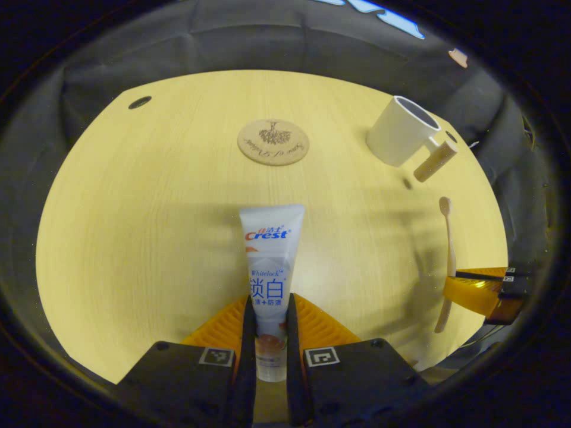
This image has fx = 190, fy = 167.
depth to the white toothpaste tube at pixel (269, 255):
4.3 in.
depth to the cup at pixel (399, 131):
7.9 in.
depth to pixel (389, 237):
8.2 in.
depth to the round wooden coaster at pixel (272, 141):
9.2 in.
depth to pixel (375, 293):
7.0 in.
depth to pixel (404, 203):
9.3 in.
